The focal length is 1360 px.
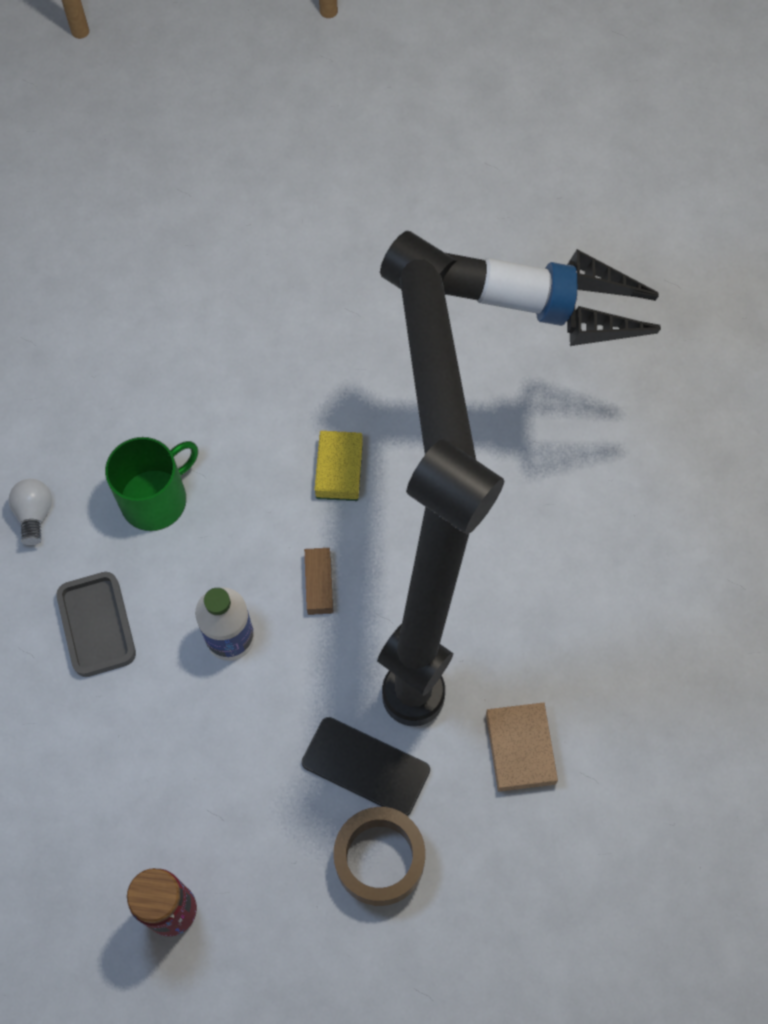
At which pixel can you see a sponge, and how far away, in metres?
(338, 465), 1.745 metres

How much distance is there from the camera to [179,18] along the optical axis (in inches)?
81.71

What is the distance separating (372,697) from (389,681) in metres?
0.042

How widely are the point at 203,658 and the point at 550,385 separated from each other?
0.587 m

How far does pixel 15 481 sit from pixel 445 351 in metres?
0.724

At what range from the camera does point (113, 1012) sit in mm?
1516

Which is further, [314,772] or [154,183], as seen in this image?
[154,183]

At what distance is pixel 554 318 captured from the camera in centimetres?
149.0

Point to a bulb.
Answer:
(30, 508)

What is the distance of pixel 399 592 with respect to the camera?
170.9 cm

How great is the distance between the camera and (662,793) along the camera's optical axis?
160.7 cm

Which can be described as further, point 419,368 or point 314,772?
point 314,772

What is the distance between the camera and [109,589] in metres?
1.710

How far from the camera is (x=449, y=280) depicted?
4.779 ft

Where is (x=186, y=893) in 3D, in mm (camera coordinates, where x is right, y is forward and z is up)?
(-216, 1481, -417)

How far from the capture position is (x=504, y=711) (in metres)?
1.623

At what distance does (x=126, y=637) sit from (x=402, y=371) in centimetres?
51.2

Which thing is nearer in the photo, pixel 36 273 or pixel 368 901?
pixel 368 901

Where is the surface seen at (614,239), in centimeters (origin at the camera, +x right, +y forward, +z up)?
(32.5, 191.3, 38.4)
